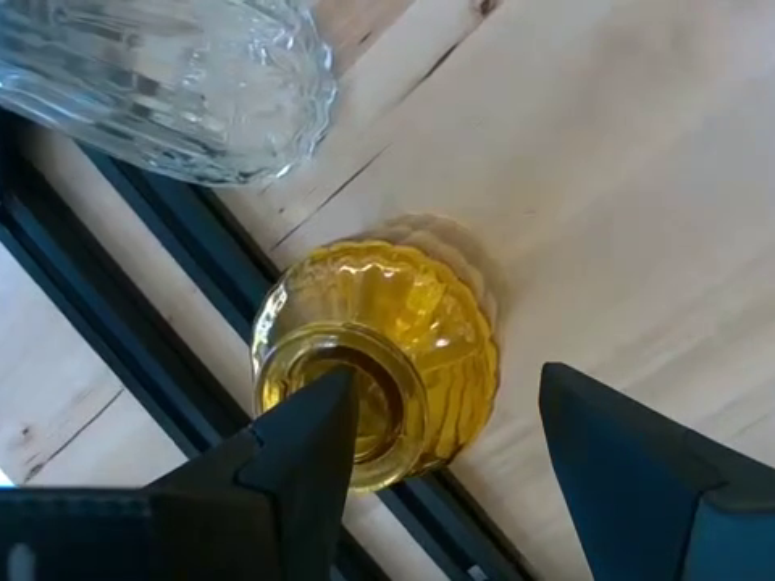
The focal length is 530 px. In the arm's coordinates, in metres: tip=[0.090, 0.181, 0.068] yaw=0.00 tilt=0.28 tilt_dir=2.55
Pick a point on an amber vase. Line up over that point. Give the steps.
Amber vase: at (373, 363)
Spot straight below the gripper: (493, 305)
Gap right in the image ~ -0.018 m
Gap up in the image ~ 0.004 m
Image right, in the arm's axes = (cos(yaw), sin(yaw)) = (cos(0.00), sin(0.00)) = (1.000, 0.000)
Image up, in the arm's axes = (-sin(yaw), cos(yaw)) = (0.000, 1.000)
Move = gap right * image right + gap up * image up = -0.018 * (1.000, 0.000) + 0.004 * (0.000, 1.000) = (-0.018, 0.004) m
New position = tip + move = (0.090, 0.181) + (-0.018, 0.004) = (0.072, 0.185) m
Distance to move = sqrt((-0.018)**2 + 0.004**2) = 0.018 m
Lined up before moving (within 0.02 m)? 0.018 < 0.02, so yes
